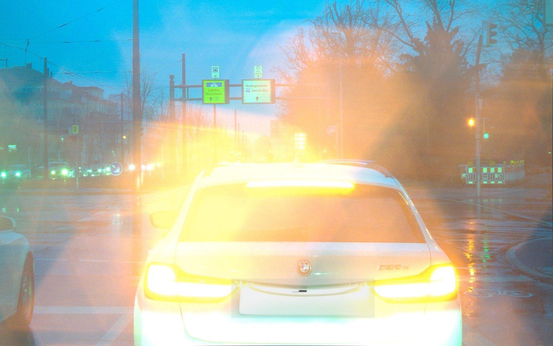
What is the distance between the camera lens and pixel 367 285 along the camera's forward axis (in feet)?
16.0

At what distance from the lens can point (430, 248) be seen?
4.88 meters

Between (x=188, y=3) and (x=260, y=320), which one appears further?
(x=188, y=3)

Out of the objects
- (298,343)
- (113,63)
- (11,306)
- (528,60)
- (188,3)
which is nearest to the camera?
(298,343)

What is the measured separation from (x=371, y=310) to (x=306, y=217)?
1.83ft

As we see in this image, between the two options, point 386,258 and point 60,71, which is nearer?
point 386,258

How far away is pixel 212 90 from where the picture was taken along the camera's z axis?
69137 mm

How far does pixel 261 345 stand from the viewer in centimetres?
484

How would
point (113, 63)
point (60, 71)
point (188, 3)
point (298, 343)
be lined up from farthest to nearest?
point (188, 3), point (60, 71), point (113, 63), point (298, 343)

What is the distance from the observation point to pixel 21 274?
8.23m

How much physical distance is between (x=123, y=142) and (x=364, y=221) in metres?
40.6

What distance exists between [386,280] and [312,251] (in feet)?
1.28

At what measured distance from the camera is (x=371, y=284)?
191 inches

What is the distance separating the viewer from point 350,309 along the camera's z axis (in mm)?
4824

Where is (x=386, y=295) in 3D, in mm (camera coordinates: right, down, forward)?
(554, 620, 4898)

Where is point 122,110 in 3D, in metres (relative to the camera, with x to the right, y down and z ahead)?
(-6.90, -2.65, 44.77)

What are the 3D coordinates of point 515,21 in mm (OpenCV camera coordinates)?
(4028, -2467, 16539)

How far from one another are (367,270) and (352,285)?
0.11m

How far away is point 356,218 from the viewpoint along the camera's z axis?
491cm

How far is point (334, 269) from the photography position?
4.86m

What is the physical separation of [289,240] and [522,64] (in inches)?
492

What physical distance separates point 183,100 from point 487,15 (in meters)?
53.6
